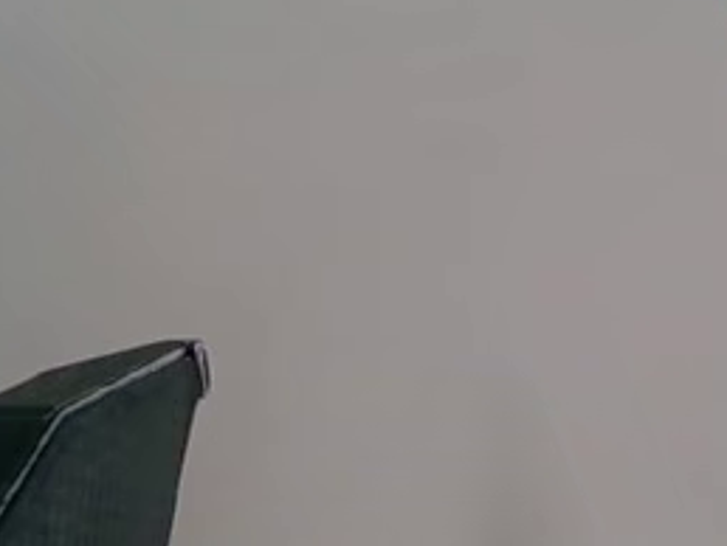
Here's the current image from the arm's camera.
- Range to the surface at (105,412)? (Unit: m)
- Approximately 0.082 m
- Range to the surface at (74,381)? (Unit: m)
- Approximately 0.086 m
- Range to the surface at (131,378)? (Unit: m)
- Approximately 0.088 m
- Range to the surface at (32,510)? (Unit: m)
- Approximately 0.070 m
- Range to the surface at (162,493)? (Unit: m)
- Approximately 0.094 m
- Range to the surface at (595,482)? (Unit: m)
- Approximately 0.212 m
